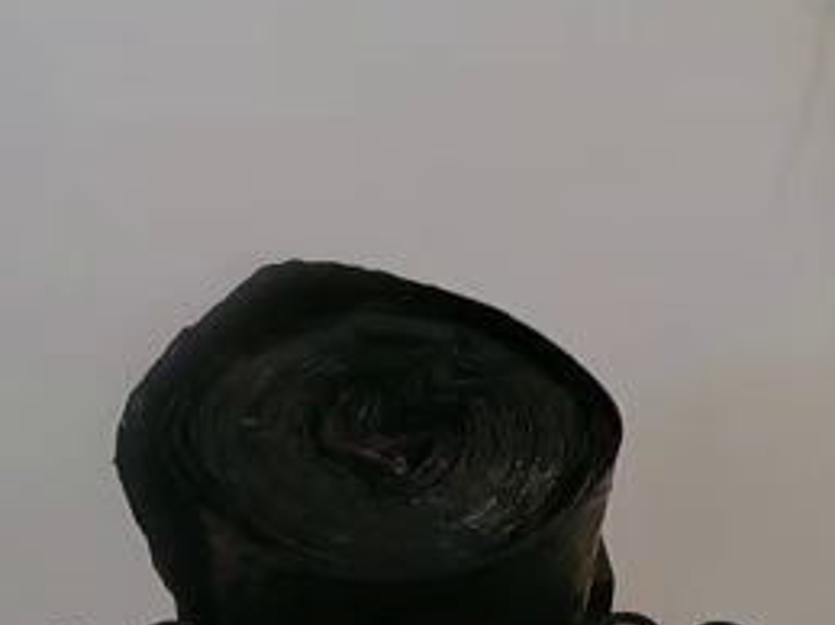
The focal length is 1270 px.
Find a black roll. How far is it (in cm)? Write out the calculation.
Location: (365, 468)
Edges: (143, 527), (599, 562)
Span in pixels = √((599 − 143)² + (562 − 527)²) = 457 px
Actual span ≈ 5.1 cm
Distance from the camera = focal length × actual span ÷ span in pixels = 1270 × 5.1 ÷ 457 = 14.2 cm
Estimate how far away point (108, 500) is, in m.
0.298
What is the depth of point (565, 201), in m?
0.402
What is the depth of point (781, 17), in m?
0.479
